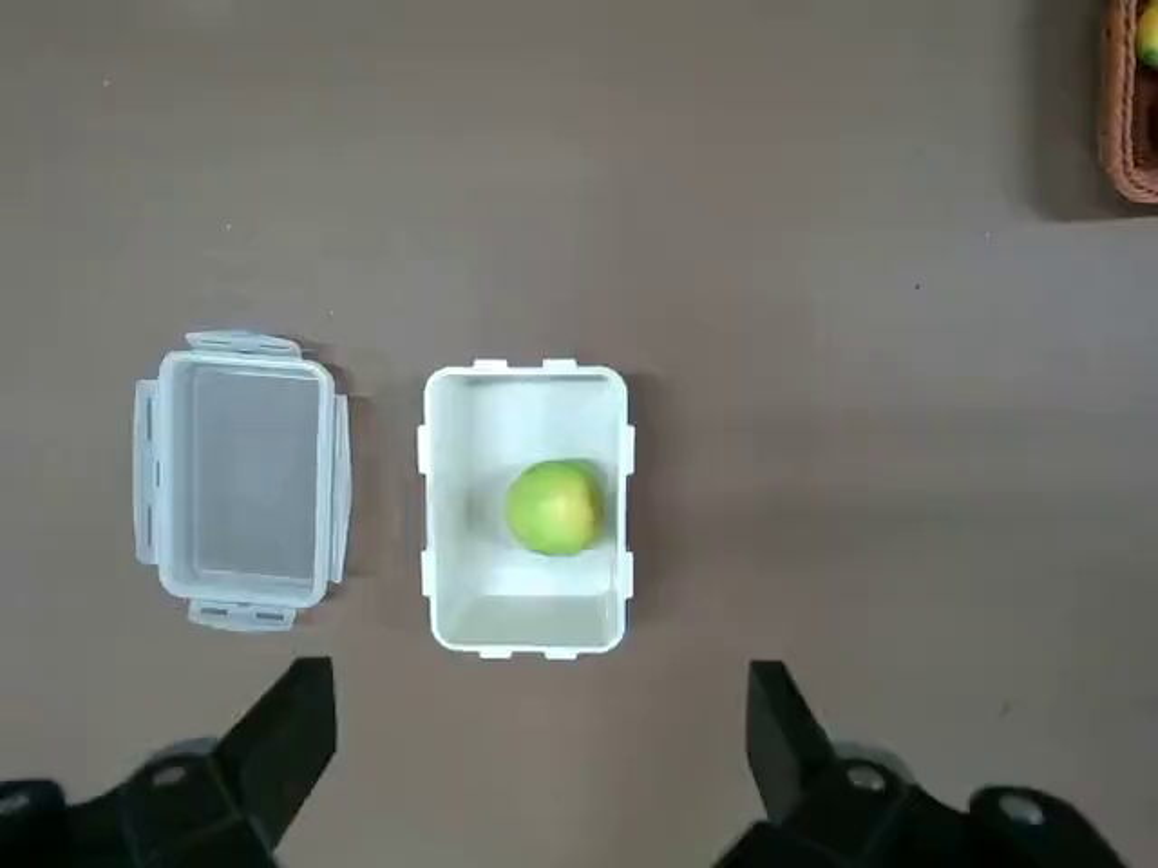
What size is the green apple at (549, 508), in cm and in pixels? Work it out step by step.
Real span ≈ 8.4 cm
Edges: (503, 508), (605, 508)
Span in the image = 605 − 503 = 102 px
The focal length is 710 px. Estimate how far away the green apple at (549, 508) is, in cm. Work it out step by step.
Depth = focal length × real span ÷ span in the image = 710 × 8.4 ÷ 102 = 58.5 cm
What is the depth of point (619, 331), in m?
0.616
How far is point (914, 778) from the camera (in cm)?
65.3
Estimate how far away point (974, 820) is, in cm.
9.3
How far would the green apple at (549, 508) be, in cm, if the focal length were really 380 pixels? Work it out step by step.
Depth = focal length × real span ÷ span in the image = 380 × 8.4 ÷ 102 = 31.3 cm
